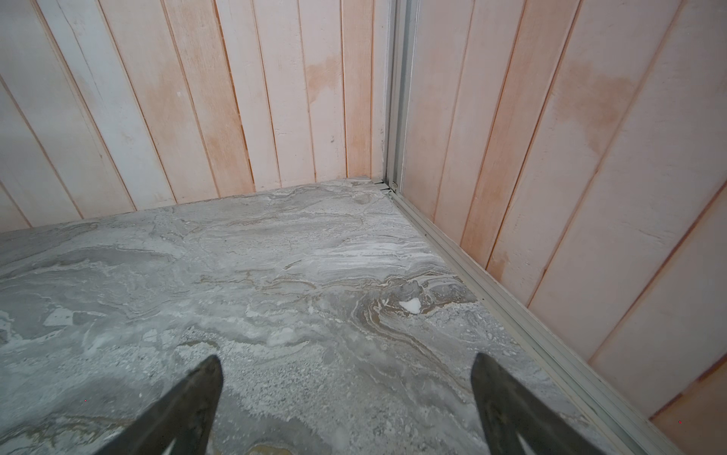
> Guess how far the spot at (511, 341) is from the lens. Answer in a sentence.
It's 23.0 cm away.
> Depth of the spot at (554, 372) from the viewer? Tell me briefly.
23.1 cm from the camera.
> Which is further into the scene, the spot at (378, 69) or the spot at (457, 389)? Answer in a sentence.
The spot at (378, 69) is further.
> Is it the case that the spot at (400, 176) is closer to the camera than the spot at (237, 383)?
No
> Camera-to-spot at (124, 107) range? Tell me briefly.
Maybe 37.9 cm.
